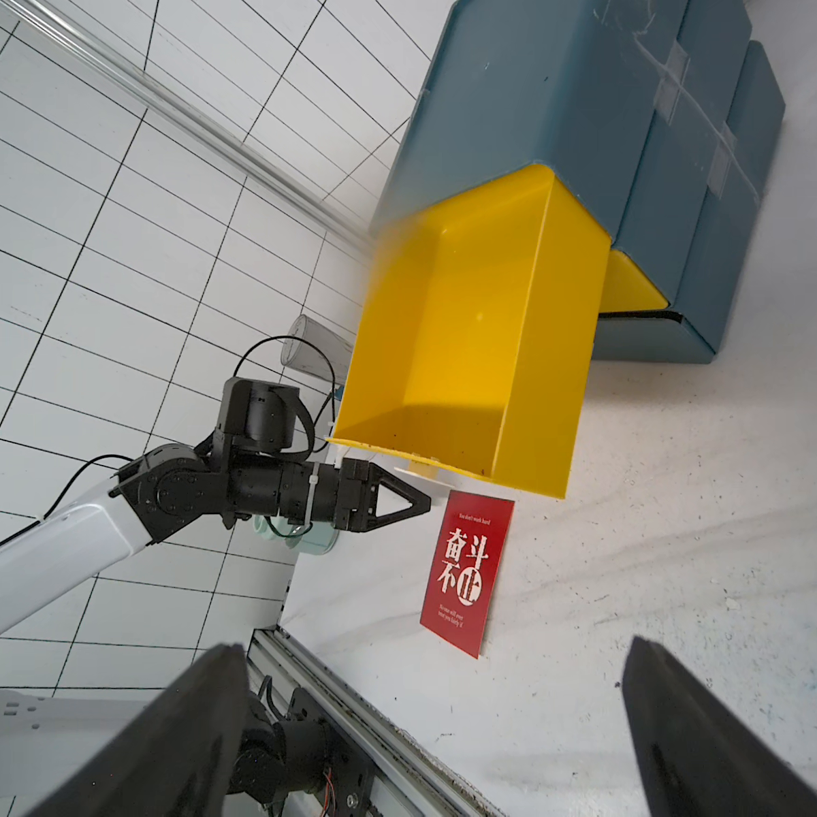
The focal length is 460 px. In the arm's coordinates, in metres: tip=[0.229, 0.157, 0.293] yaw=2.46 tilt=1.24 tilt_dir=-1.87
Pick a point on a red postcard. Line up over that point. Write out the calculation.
Red postcard: pixel (473, 532)
Spot straight below the gripper: (805, 724)
Error right in the image ~ -0.235 m
Error up in the image ~ 0.166 m
Image right, in the arm's axes = (cos(yaw), sin(yaw)) = (cos(2.46), sin(2.46)) = (-0.777, 0.630)
Image up, in the arm's axes = (-sin(yaw), cos(yaw)) = (-0.630, -0.777)
Move = error right * image right + error up * image up = -0.235 * (-0.777, 0.630) + 0.166 * (-0.630, -0.777) = (0.078, -0.277) m
New position = tip + move = (0.229, 0.157) + (0.078, -0.277) = (0.307, -0.120) m
Distance to move = sqrt(0.078**2 + (-0.277)**2) = 0.288 m
Lined up before the move (within 0.02 m)? 0.288 >= 0.02, so no
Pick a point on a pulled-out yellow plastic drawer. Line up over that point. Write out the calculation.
Pulled-out yellow plastic drawer: pixel (469, 370)
Spot straight below the gripper: (805, 724)
Error right in the image ~ -0.097 m
Error up in the image ~ 0.203 m
Image right, in the arm's axes = (cos(yaw), sin(yaw)) = (cos(2.46), sin(2.46)) = (-0.777, 0.630)
Image up, in the arm's axes = (-sin(yaw), cos(yaw)) = (-0.630, -0.777)
Move = error right * image right + error up * image up = -0.097 * (-0.777, 0.630) + 0.203 * (-0.630, -0.777) = (-0.053, -0.219) m
New position = tip + move = (0.229, 0.157) + (-0.053, -0.219) = (0.176, -0.062) m
Distance to move = sqrt((-0.053)**2 + (-0.219)**2) = 0.225 m
Lined up before the move (within 0.02 m)? 0.225 >= 0.02, so no
